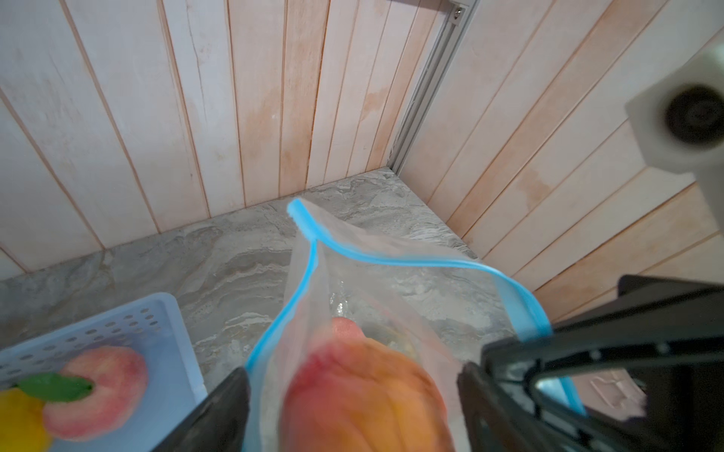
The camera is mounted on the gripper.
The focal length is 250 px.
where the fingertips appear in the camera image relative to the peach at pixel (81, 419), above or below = above
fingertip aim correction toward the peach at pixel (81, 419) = left 24 centimeters / down 15 centimeters
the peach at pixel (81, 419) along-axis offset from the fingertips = 6 centimeters
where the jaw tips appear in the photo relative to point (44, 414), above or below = above
